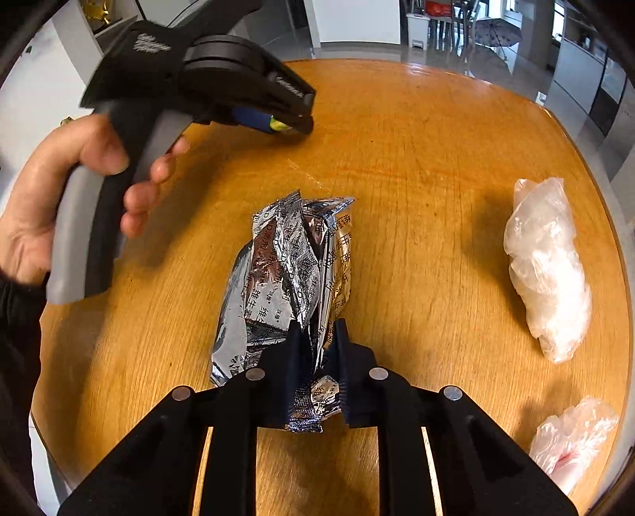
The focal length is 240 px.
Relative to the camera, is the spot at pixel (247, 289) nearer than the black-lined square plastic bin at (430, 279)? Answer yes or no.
no black-lined square plastic bin visible

